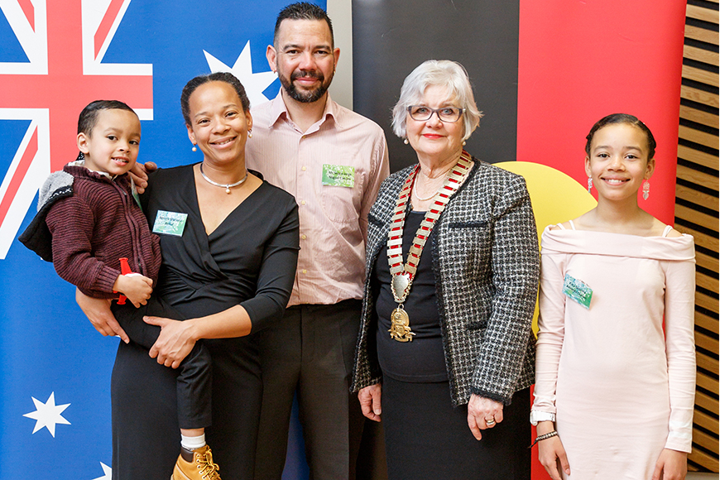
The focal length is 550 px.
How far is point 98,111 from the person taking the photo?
1819 millimetres

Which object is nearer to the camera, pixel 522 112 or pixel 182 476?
pixel 182 476

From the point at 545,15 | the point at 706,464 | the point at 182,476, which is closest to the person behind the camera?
the point at 182,476

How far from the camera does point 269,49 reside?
238cm

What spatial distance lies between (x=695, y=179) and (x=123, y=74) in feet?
11.6

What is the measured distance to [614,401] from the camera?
5.30 ft

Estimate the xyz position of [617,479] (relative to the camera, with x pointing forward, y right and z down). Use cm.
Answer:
(162, 77, 71)

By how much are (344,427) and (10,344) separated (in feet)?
5.25

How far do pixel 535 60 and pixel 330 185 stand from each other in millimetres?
1085

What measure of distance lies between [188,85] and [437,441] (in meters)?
1.48

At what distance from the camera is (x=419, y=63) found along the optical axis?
252 centimetres

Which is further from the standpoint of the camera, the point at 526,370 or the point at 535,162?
the point at 535,162

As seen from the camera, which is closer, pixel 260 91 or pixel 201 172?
pixel 201 172

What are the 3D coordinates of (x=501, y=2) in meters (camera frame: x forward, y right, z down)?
(2.46, 0.64, -1.07)

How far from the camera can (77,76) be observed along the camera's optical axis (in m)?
2.51

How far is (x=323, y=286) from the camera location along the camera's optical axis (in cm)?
225

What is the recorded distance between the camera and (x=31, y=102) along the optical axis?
2502 millimetres

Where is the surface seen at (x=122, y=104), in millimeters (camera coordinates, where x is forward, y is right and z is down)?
(1878, -815, -465)

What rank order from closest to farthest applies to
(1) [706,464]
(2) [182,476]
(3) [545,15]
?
(2) [182,476], (3) [545,15], (1) [706,464]

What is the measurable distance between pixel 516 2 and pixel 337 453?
83.3 inches

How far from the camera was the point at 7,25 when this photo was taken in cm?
249

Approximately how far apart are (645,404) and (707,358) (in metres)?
2.66

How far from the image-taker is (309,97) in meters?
2.22
